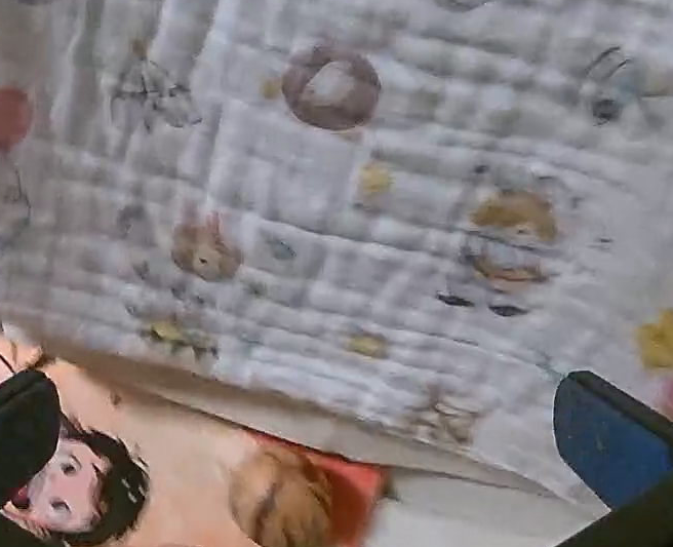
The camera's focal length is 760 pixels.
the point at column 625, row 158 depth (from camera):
10 inches
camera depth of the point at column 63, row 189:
12 inches
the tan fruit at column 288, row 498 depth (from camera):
14 inches
